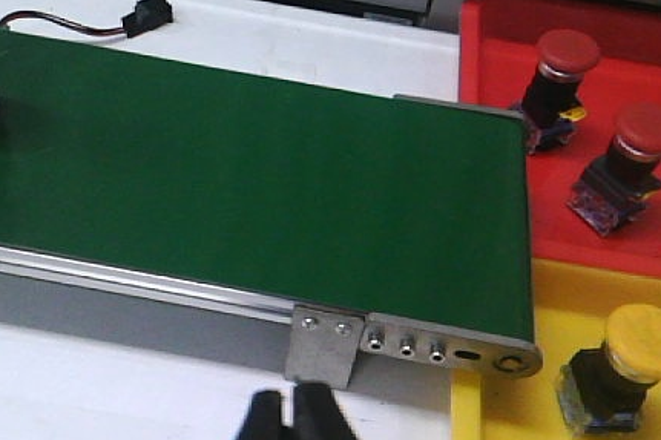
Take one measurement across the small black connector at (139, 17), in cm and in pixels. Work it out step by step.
True size ≈ 3.8 cm
Edges: (123, 25), (169, 5)
Size in pixels = √((169 − 123)² + (25 − 5)²) = 50 px
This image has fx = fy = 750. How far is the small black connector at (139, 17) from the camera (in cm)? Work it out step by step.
Distance from the camera = focal length × true size / size in pixels = 750 × 3.8 / 50 = 57.0 cm
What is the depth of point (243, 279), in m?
0.348
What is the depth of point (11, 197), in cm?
36.6
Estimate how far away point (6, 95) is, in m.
0.408
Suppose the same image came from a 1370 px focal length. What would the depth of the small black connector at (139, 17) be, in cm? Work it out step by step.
Distance from the camera = focal length × true size / size in pixels = 1370 × 3.8 / 50 = 104.1 cm
